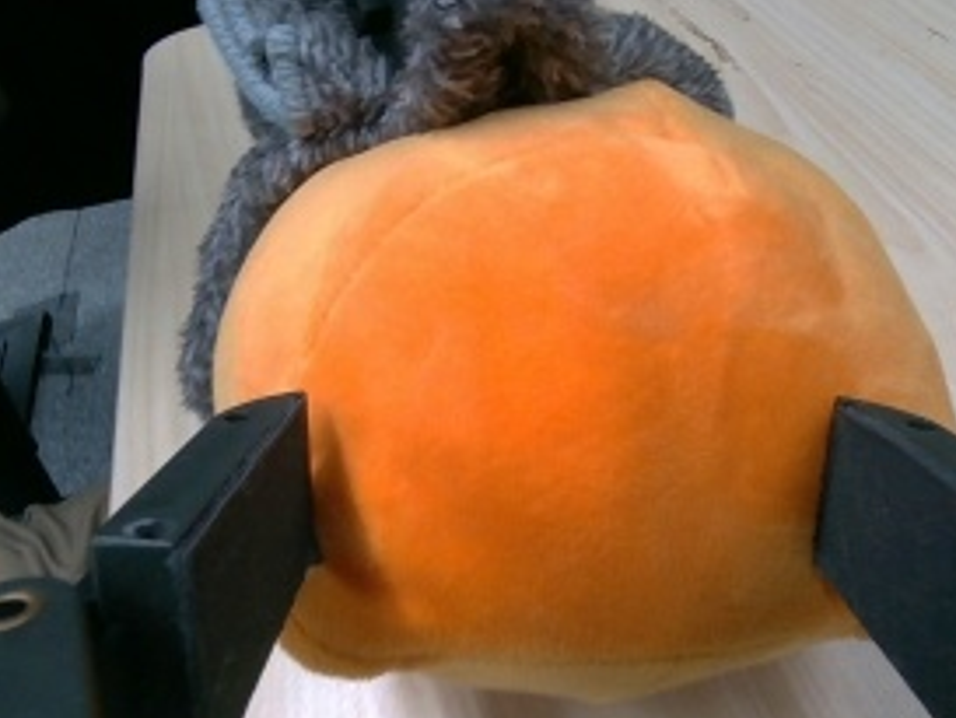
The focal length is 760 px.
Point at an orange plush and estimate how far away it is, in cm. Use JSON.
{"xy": [569, 295], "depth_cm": 8.5}
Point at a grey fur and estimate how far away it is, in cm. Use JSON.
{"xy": [513, 43], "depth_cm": 10.2}
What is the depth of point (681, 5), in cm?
36.7
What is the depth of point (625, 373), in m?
0.085
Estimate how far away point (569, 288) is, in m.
0.085
